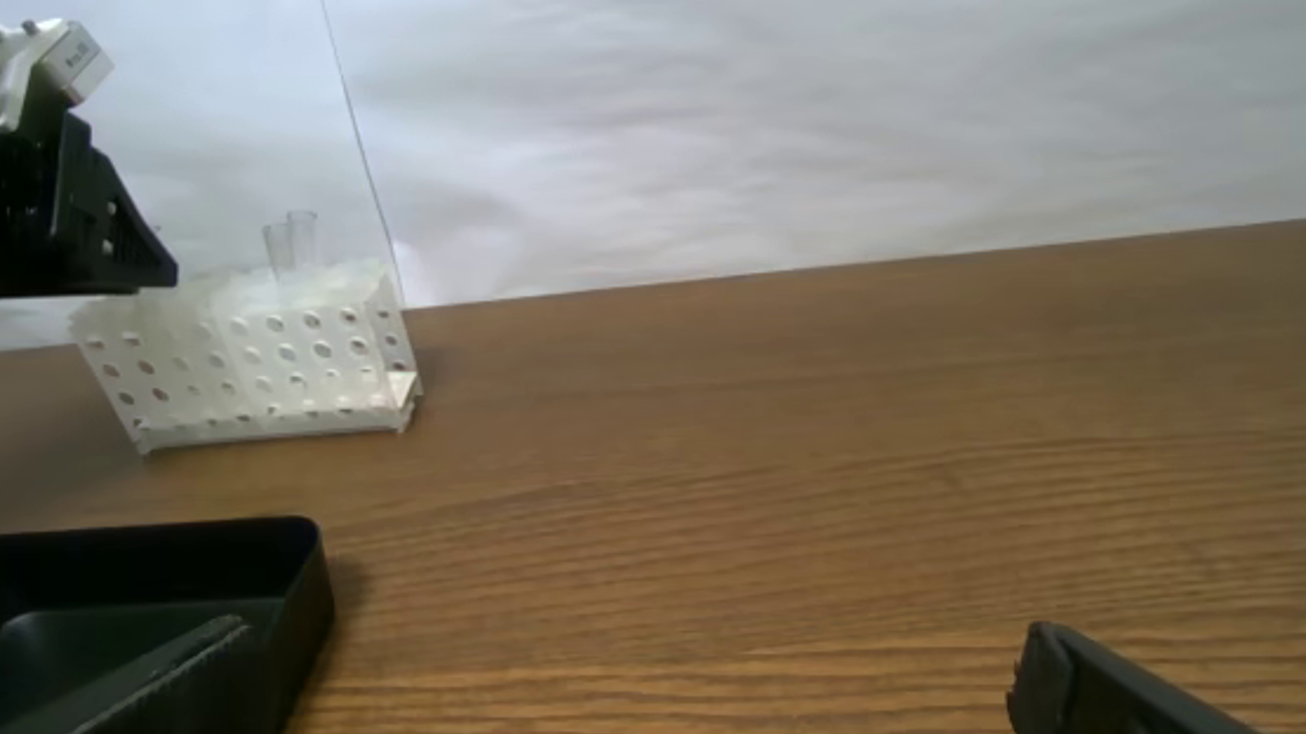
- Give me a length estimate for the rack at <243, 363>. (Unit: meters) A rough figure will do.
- ~0.19 m
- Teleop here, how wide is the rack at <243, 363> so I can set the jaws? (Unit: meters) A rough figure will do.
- ~0.10 m
